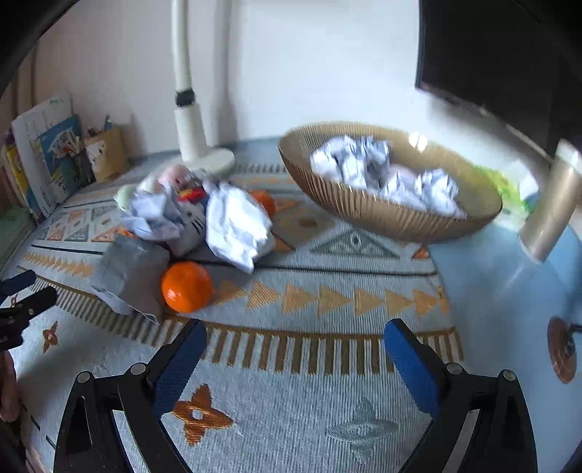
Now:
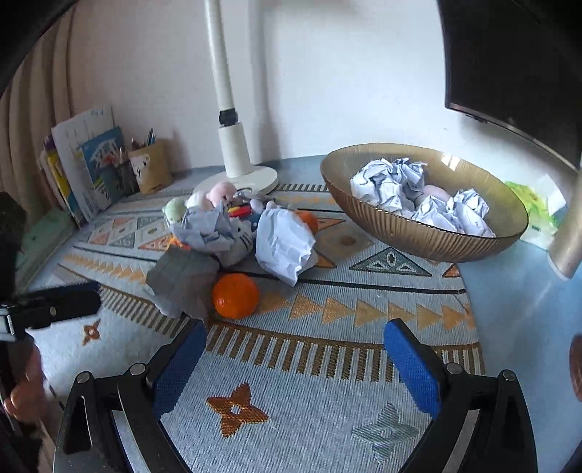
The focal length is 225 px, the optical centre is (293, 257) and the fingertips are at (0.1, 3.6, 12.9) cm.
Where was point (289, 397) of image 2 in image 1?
[253, 398]
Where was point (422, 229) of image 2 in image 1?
[389, 208]
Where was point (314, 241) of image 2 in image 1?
[270, 223]
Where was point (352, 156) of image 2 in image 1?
[313, 133]
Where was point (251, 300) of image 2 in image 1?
[203, 290]
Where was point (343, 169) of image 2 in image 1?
[303, 146]
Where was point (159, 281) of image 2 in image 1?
[106, 275]
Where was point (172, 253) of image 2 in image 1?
[119, 244]
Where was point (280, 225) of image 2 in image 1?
[232, 207]
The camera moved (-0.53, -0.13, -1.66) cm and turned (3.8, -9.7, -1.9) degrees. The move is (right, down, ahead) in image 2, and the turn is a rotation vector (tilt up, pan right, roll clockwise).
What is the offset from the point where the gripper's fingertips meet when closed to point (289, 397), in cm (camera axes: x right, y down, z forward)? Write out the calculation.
Same point in image 1: (253, 398)
Lens distortion: noticeable, but triangulation still works here
Corrected for the turn = (253, 398) rotated by (-3.8, 9.7, 1.9) degrees = (286, 416)
Disparity in y = 416 − 397 = 19 px
Pixels from centre = 416 − 257 = 159 px
Depth = (focal length × move down − pixels from centre × move ahead) / disparity = (225 × (-0.13) − 159 × (-1.66)) / 19 = (-29.25 − (-263.94)) / 19 = 234.69 / 19 = 12.4 cm
Right of the camera ≈ -0.3 cm
Down from the camera ≈ 9.0 cm
Offset = (right, down, depth) − fingertips = (-0.3, 9.0, 12.4) − (0.1, 3.6, 12.9) = (-0.4, 5.4, -0.5) cm
Is that point where the fingertips would close? no
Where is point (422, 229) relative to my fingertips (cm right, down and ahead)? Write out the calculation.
Same point in image 1: (389, 208)
Lens distortion: too large to triangulate
Depth ≈ 13.9 cm
Right of the camera ≈ 9.1 cm
Down from the camera ≈ -1.9 cm
Offset = (right, down, depth) − fingertips = (9.1, -1.9, 13.9) − (0.1, 3.6, 12.9) = (9.0, -5.5, 1.0) cm
Is that point where the fingertips would close? no
